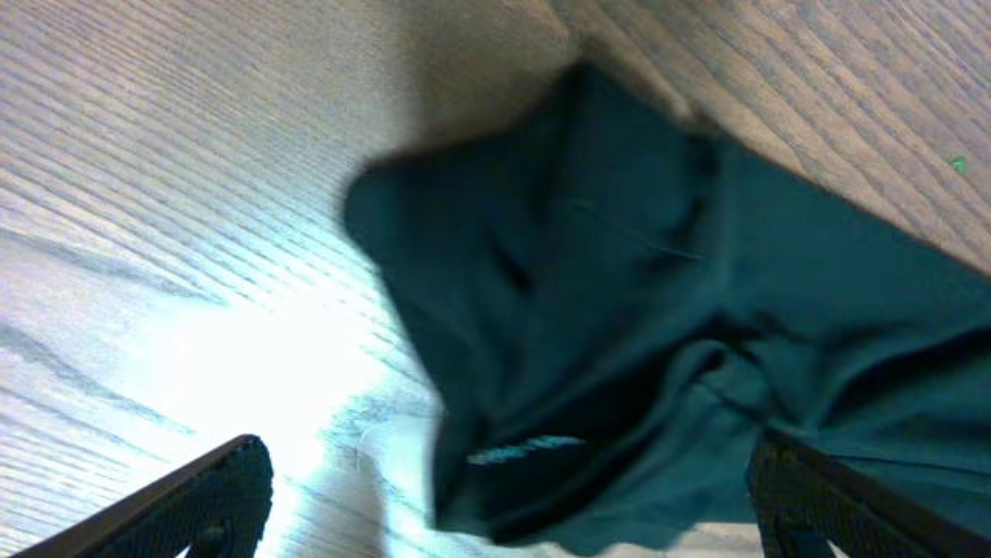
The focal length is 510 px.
Query: In the left-right direction, how far is the garment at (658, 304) from the fingers, in cm?
Result: Approximately 8.4 centimeters right.
Query: Quick check: fingertips to the garment, along the approach axis, how far, in cm?
Result: I'd say 16.2 centimeters.
